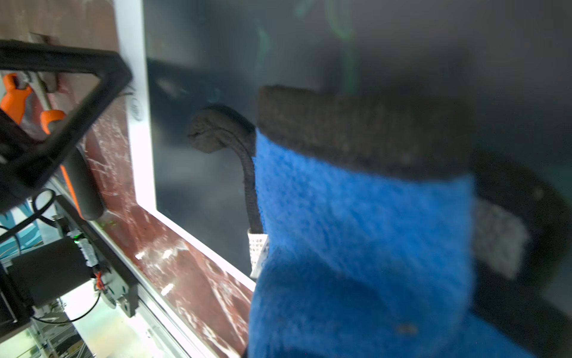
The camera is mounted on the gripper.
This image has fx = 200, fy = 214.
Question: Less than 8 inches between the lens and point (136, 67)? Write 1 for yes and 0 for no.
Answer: 1

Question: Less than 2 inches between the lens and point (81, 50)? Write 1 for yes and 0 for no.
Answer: 0

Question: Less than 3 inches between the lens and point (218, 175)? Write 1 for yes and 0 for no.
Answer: 0

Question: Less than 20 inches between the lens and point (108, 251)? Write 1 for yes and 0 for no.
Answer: 1

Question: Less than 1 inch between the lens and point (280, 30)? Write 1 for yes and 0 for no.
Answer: 0

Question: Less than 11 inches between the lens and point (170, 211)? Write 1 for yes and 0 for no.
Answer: 1

